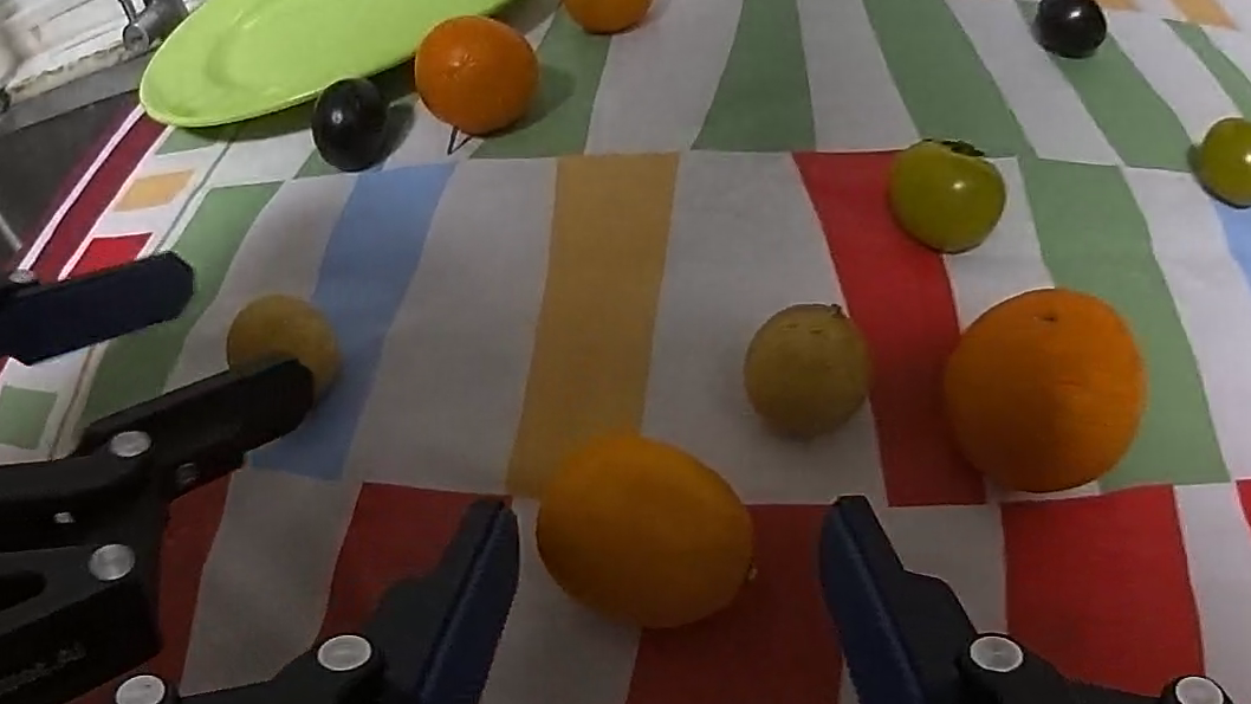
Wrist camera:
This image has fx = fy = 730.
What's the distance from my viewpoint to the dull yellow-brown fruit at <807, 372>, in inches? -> Approximately 5.2 inches.
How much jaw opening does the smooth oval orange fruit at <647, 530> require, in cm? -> Something like 3.7 centimetres.
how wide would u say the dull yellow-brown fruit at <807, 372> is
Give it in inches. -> Roughly 1.0 inches.
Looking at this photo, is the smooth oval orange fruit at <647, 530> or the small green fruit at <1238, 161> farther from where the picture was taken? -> The small green fruit sits farther back.
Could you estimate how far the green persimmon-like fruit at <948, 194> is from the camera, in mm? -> 162 millimetres from the camera.
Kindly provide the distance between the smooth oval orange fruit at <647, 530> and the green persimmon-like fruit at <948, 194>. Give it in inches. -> 4.2 inches
